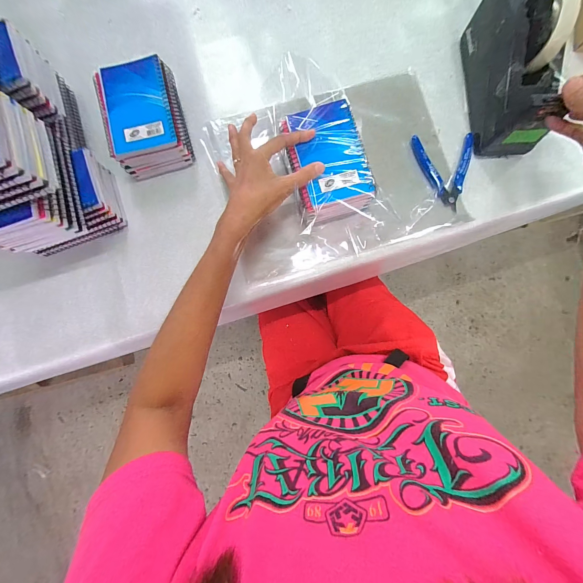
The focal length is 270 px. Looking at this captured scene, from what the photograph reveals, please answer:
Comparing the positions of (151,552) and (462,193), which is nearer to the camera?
(151,552)

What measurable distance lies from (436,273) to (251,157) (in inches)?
43.06

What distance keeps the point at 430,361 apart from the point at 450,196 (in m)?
0.275

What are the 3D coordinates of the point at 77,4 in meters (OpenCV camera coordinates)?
(-0.337, -0.453, 0.432)

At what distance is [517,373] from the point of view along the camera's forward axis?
107.5 cm

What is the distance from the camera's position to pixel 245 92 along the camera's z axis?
16.36 inches

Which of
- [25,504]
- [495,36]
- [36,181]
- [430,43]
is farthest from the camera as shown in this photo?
[25,504]

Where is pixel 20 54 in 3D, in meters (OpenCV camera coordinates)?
(-0.303, -0.265, 0.307)

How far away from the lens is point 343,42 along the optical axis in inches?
16.51

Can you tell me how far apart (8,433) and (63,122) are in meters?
1.281

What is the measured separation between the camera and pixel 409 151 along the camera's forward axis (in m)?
0.402

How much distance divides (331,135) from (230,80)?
0.669ft

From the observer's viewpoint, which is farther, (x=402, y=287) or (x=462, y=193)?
(x=402, y=287)

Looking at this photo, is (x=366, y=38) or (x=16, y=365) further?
(x=366, y=38)

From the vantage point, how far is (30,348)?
14.66 inches

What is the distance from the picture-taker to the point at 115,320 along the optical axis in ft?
1.258

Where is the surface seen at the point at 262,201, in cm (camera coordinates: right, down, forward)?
(-3.3, -10.3, 31.4)

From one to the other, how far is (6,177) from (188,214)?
0.187 meters

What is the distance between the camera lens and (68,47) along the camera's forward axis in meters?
0.410

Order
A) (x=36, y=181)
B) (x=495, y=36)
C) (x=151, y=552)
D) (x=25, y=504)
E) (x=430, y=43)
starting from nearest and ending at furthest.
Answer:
(x=151, y=552), (x=36, y=181), (x=495, y=36), (x=430, y=43), (x=25, y=504)

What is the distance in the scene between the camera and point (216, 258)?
288 millimetres

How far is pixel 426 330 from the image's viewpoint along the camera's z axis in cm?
52.0

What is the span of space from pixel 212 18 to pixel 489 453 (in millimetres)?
644
